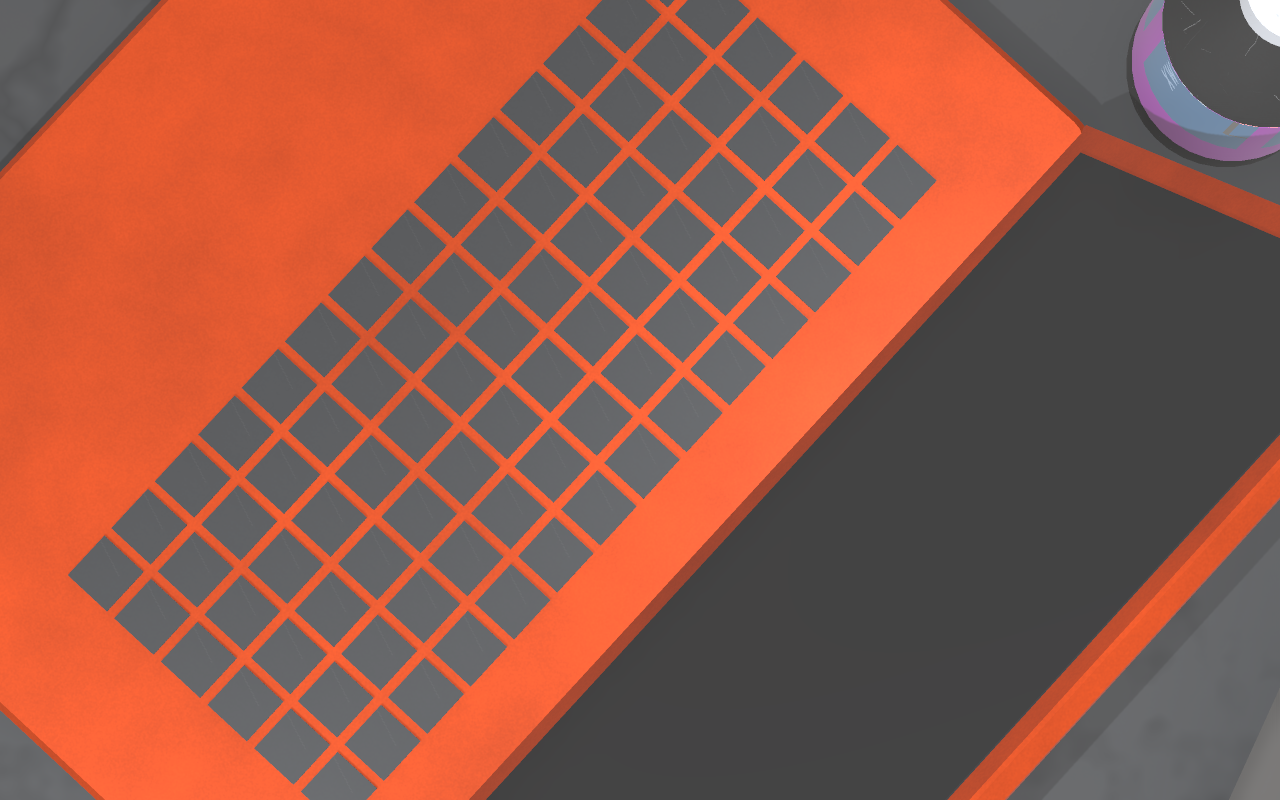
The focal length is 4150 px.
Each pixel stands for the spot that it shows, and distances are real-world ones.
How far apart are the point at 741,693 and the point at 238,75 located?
0.250 m

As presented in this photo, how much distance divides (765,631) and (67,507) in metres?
0.219

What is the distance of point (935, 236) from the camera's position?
4.089 ft

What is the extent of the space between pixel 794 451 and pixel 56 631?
8.92 inches

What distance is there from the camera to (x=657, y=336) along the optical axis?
1.243 metres

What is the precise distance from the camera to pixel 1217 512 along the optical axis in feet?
3.457

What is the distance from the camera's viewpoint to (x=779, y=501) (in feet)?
4.012

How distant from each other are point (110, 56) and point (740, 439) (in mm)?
222

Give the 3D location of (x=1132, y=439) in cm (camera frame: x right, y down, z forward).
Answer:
(13.1, 1.1, 110.6)

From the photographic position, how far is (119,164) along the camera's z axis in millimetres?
1248

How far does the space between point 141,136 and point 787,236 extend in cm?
19.6

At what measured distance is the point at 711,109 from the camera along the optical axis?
1248mm

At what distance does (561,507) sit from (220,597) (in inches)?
4.14

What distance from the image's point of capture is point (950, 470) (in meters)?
1.164

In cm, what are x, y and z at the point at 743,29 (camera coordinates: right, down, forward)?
(3.1, -11.2, 125.1)

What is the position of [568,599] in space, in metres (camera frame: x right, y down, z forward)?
(-0.021, 0.060, 1.238)

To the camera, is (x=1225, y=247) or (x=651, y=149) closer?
(x=1225, y=247)

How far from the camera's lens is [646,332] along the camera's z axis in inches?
48.98

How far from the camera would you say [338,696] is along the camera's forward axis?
4.053ft
